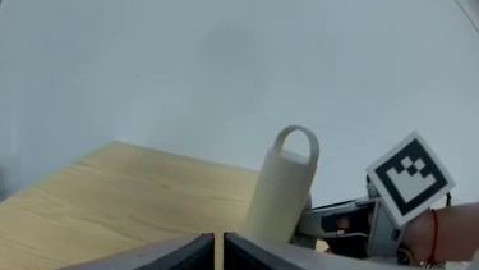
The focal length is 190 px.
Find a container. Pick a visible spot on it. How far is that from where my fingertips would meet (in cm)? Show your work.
Where the fingertips would meet: pixel (229, 222), depth ≈ 11.0 cm
Container: pixel (284, 193), depth ≈ 18.4 cm
Ahead = object depth - fingertip depth = 18.4 - 11.0 = 7.4 cm
Right of the fingertips ≈ 6.1 cm
Down from the fingertips ≈ 0.7 cm
Straight-line distance = sqrt(ahead^2 + right^2 + down^2) = sqrt(7.4^2 + 6.1^2 + 0.7^2) = 9.6 cm
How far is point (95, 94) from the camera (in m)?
0.626
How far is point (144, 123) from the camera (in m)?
0.658
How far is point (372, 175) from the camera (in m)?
0.150
